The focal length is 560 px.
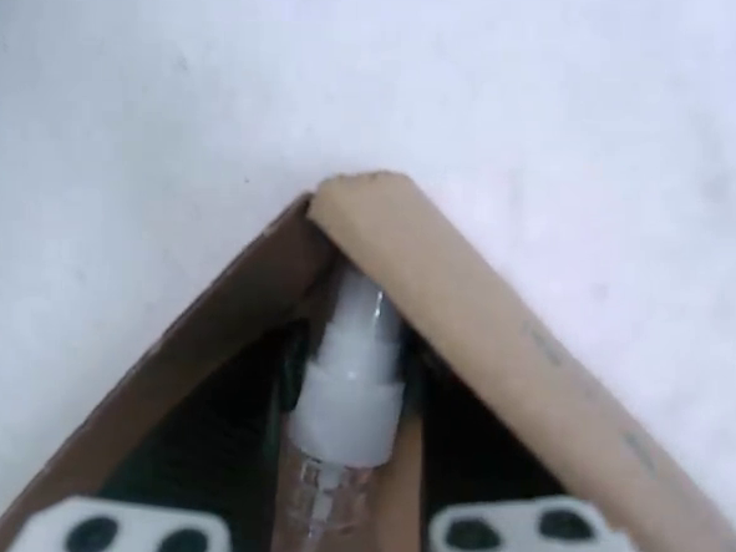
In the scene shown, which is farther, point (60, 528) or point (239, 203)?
point (239, 203)

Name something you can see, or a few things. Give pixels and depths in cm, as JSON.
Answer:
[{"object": "bottle", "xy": [324, 495], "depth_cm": 12.9}]

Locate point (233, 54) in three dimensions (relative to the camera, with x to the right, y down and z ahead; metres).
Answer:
(-0.031, -0.051, 0.131)

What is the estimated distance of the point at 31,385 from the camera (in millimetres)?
173

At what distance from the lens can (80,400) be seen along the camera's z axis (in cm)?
16.8

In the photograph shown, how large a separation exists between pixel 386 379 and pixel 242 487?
4.4 cm

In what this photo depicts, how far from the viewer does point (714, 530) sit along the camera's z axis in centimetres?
10.8

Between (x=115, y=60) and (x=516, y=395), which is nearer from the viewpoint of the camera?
(x=516, y=395)

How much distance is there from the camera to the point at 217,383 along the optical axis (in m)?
0.110

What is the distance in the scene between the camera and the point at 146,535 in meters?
0.073

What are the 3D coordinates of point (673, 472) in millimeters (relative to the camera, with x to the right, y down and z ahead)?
(60, 39, 113)

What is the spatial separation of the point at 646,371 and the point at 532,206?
41mm

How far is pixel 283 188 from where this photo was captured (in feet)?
0.438

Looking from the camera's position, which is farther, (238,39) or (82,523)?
(238,39)

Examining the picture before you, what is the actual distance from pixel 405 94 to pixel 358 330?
2.02 inches

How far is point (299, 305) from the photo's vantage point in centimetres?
13.7

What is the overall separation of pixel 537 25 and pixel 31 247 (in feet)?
0.478

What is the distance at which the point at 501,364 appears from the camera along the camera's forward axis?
0.097 meters
